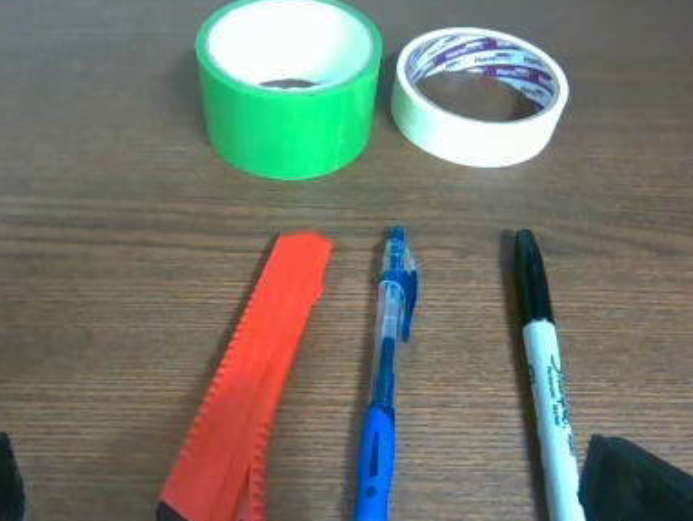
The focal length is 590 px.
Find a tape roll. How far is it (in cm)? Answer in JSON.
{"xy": [288, 50], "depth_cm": 32.9}
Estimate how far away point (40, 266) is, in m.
0.259
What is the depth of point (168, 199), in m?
0.286
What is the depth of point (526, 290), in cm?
24.7
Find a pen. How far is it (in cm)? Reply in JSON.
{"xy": [397, 275], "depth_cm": 24.9}
